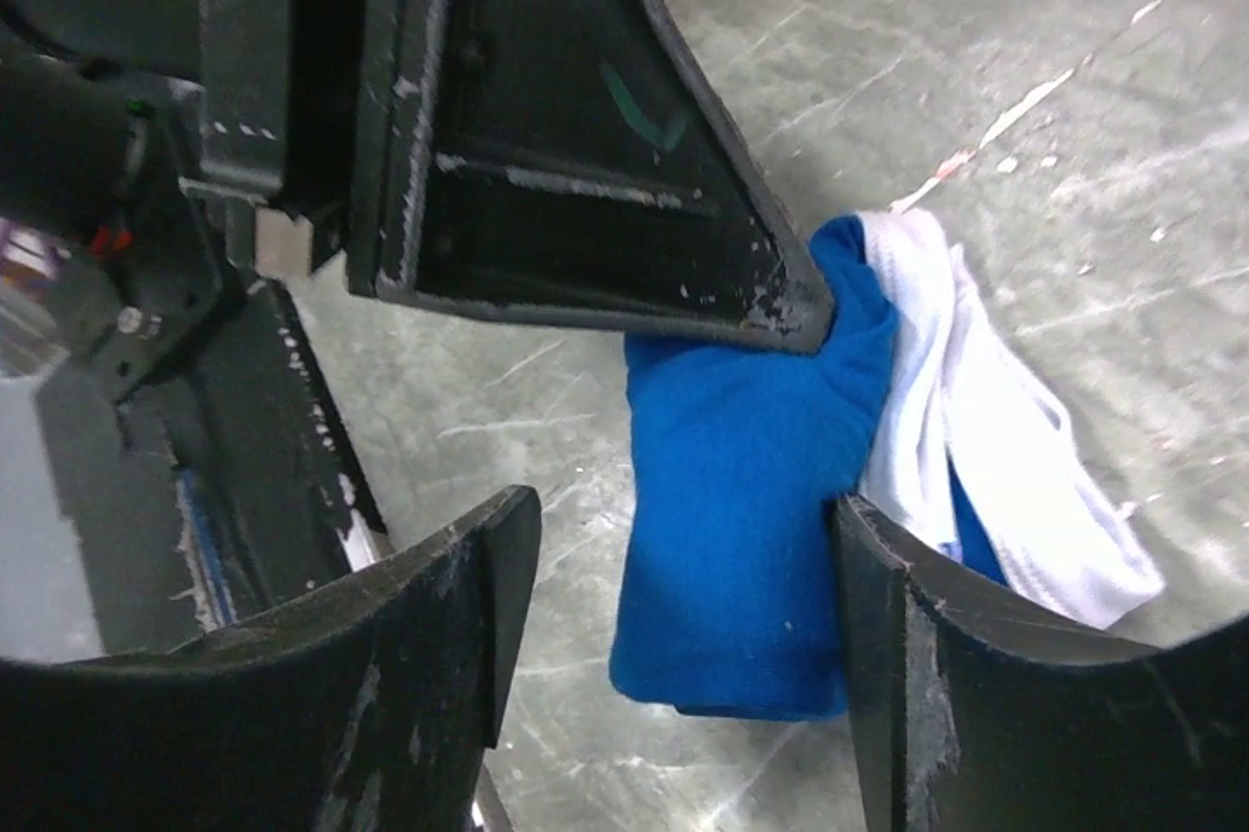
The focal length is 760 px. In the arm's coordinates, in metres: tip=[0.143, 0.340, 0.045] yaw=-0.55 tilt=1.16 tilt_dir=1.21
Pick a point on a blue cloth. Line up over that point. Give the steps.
Blue cloth: at (752, 420)
Going straight down, the gripper lands at: (683, 506)
Offset right in the picture ≈ 0.018 m
Offset up in the picture ≈ 0.015 m
Picture right, in the arm's axes = (cos(yaw), sin(yaw)) = (cos(-0.55), sin(-0.55)) = (0.853, -0.523)
Picture up, in the arm's axes = (-sin(yaw), cos(yaw)) = (0.523, 0.853)
Move = offset right · picture right + offset up · picture up = 0.018 · (0.853, -0.523) + 0.015 · (0.523, 0.853) = (0.023, 0.003) m
New position = tip + move = (0.143, 0.340) + (0.023, 0.003) = (0.166, 0.343) m
Distance to move = √(0.023² + 0.003²) = 0.023 m
Lined up before the move (within 0.02 m)? 0.023 ≥ 0.02, so no
